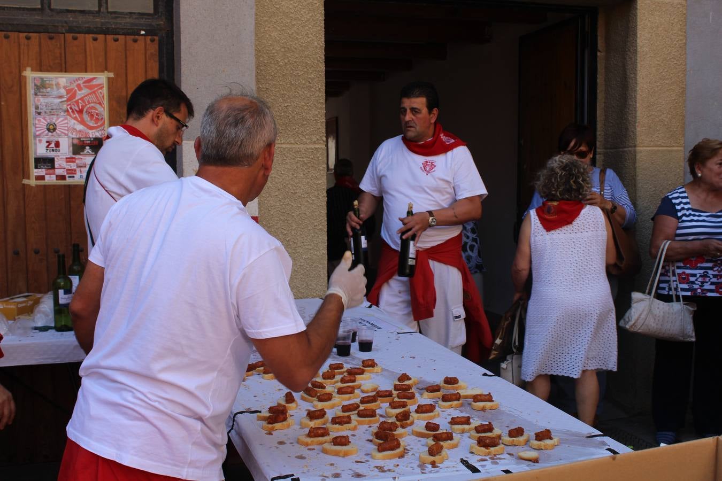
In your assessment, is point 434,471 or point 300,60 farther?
point 300,60

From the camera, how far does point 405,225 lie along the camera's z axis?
443 centimetres

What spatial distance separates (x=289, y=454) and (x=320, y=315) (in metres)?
0.43

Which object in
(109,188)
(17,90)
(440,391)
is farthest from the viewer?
(17,90)

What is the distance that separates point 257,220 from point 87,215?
1372 mm

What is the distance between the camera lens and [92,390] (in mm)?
1916

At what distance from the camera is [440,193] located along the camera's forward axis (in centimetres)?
469

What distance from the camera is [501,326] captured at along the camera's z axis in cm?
479

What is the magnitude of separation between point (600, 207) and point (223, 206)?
11.1 ft

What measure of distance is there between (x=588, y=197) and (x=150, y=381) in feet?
10.8

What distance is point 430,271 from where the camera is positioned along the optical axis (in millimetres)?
4566

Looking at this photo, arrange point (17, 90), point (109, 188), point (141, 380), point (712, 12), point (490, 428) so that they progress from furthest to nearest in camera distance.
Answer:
1. point (712, 12)
2. point (17, 90)
3. point (109, 188)
4. point (490, 428)
5. point (141, 380)

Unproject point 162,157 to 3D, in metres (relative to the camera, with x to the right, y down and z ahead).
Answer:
(-0.91, -0.38, 3.32)

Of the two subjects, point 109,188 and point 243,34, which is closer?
point 109,188

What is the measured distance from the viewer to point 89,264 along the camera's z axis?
210 cm

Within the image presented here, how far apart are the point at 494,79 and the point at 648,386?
443 cm

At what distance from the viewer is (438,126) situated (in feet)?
15.7

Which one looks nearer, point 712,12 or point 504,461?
point 504,461

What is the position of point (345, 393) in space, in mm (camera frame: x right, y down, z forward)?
(-56, 558, 2637)

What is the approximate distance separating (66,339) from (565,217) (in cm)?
283

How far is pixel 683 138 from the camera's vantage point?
5.62 m

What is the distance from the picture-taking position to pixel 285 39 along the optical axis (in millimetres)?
4648

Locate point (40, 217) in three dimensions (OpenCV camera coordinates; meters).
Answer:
(-1.93, -0.14, 4.35)
